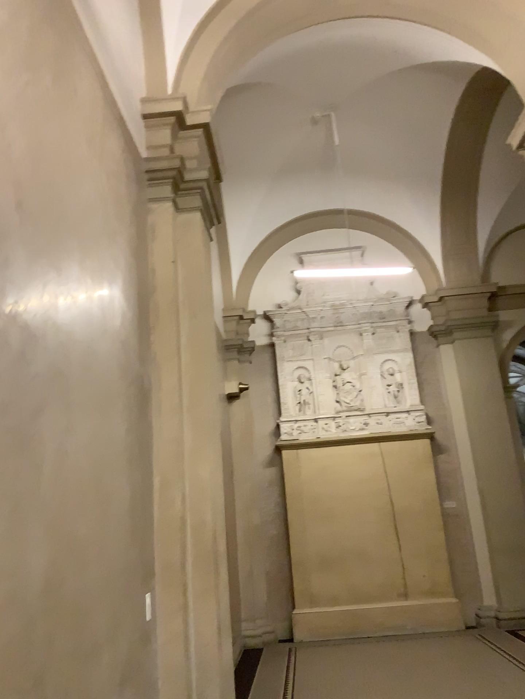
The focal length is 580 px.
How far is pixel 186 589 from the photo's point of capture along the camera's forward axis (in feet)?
12.0

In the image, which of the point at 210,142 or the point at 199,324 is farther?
the point at 210,142

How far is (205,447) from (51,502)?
1.85 meters

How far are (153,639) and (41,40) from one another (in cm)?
310

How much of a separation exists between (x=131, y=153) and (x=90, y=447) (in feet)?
7.61

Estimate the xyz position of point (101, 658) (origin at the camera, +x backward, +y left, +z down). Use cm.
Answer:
(-257, 71, 137)

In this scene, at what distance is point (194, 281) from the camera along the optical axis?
4355 mm

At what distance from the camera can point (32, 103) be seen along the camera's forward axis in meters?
2.34

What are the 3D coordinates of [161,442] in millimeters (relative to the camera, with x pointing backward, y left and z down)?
(-3854, 675, 627)

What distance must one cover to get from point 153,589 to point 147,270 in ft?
6.93

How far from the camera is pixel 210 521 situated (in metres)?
3.94

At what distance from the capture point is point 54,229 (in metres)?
2.47

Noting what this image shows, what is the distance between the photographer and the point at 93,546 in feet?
8.50

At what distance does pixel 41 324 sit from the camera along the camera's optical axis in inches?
88.7

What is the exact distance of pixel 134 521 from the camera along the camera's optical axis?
11.0ft

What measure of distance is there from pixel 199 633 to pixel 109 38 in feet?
12.4

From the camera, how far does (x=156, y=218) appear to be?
432cm

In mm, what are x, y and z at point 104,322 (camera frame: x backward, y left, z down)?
(-3057, 836, -133)

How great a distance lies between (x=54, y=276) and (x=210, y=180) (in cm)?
249
